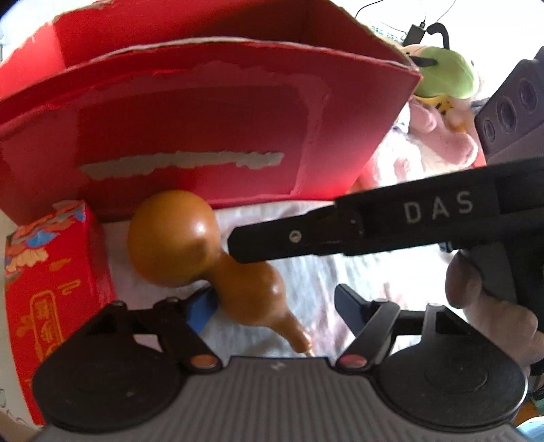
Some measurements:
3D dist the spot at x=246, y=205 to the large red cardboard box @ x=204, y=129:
82 mm
